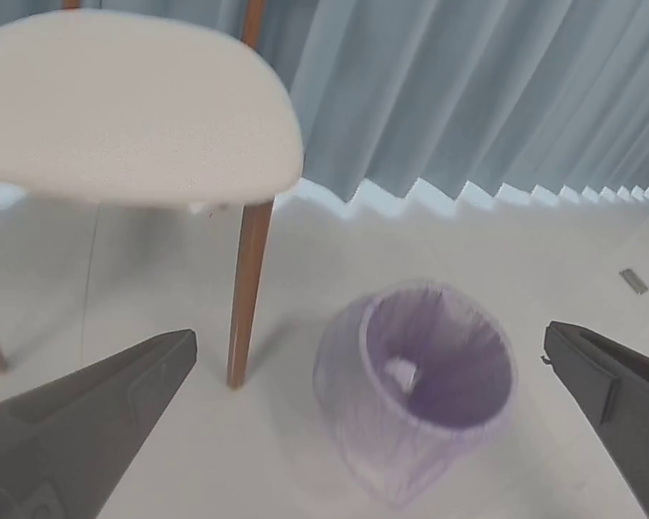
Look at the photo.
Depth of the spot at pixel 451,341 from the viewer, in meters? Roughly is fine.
~0.56 meters.
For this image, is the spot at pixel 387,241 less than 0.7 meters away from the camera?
Nope.
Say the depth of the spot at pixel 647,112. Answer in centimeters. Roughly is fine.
~110 centimeters.
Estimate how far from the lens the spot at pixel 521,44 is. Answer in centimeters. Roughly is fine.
~73 centimeters.
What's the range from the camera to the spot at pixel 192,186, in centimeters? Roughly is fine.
~27 centimeters.
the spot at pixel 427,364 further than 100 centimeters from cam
Nope.
